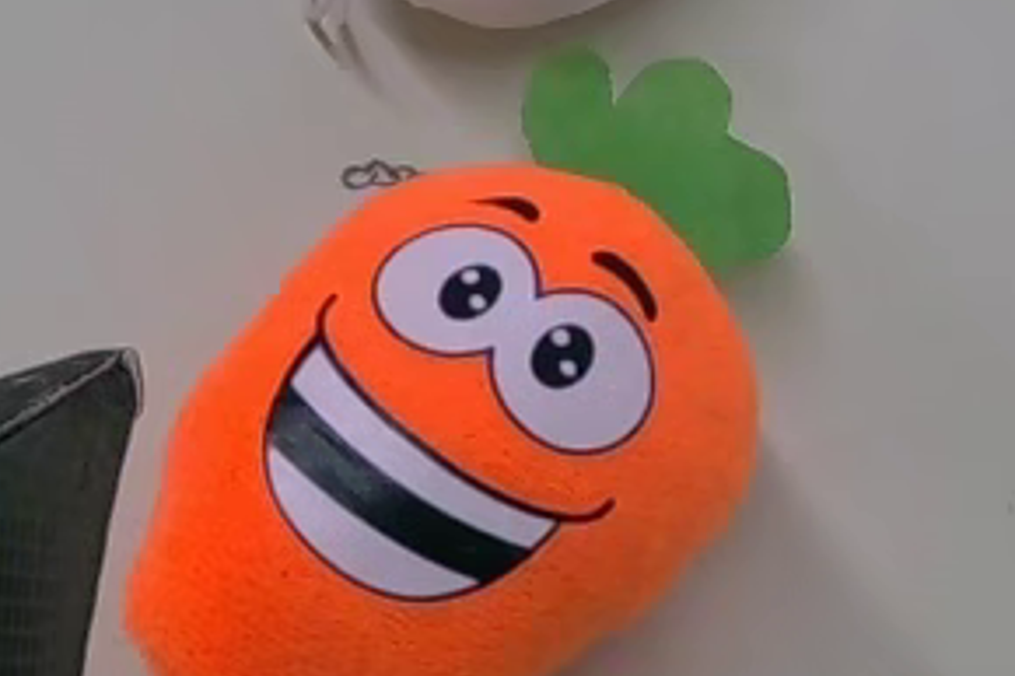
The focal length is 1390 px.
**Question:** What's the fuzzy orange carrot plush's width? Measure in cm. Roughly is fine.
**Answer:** ~6 cm

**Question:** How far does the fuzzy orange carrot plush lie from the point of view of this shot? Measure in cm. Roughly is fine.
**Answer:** ~15 cm

